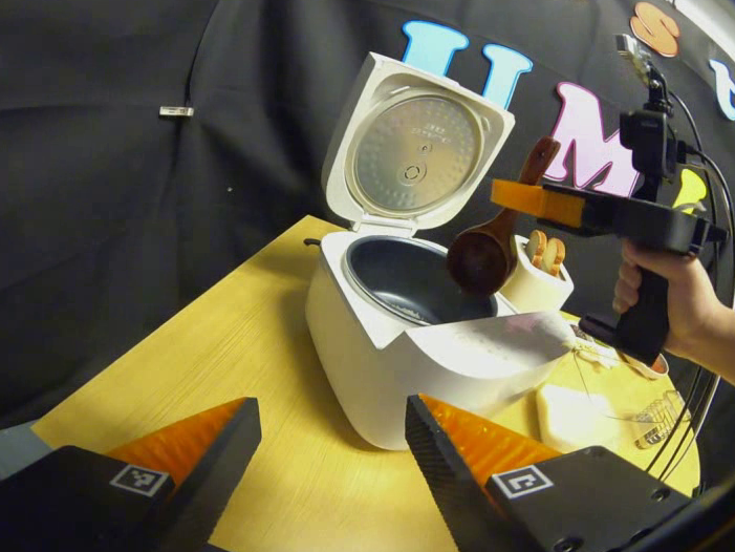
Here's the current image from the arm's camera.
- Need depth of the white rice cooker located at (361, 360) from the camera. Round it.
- 31 centimetres
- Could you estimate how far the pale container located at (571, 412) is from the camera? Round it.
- 43 centimetres
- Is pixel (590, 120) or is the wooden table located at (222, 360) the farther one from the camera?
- pixel (590, 120)
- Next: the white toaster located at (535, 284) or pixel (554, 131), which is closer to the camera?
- the white toaster located at (535, 284)
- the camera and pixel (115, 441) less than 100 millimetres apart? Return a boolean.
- false
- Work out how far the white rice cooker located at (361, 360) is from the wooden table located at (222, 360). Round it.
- 19 centimetres
